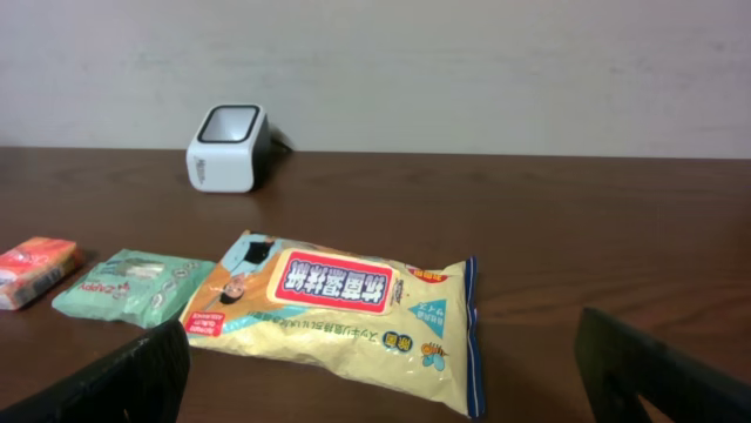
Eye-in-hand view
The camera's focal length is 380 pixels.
**Seen from the camera, does reaching the mint-green packet at (136, 288) from its right put the hand between the yellow pack and the mint-green packet at (136, 288)?**
yes

**Which sideways nudge to the yellow pack is the risky one with the mint-green packet at (136, 288) nearby, left or right from the camera's view?**
left

